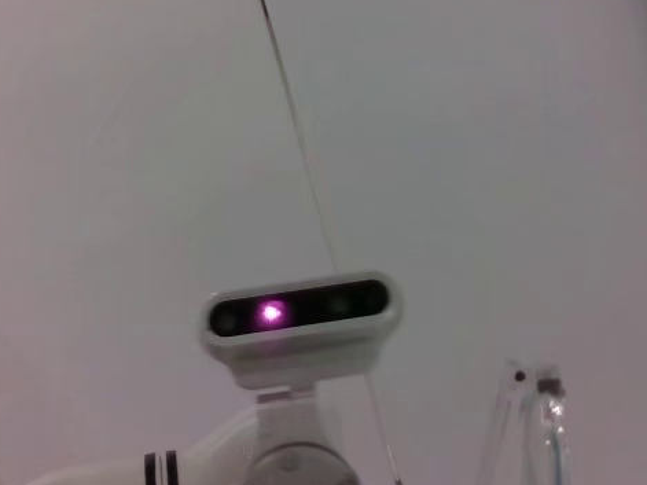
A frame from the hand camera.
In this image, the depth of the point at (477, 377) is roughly 0.786 meters.
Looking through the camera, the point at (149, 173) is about 0.802 meters away.
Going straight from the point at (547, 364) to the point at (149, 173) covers 0.419 meters.
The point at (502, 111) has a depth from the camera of 0.795 meters.
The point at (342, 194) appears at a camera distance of 0.794 meters.
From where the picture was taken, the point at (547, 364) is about 0.784 meters away.
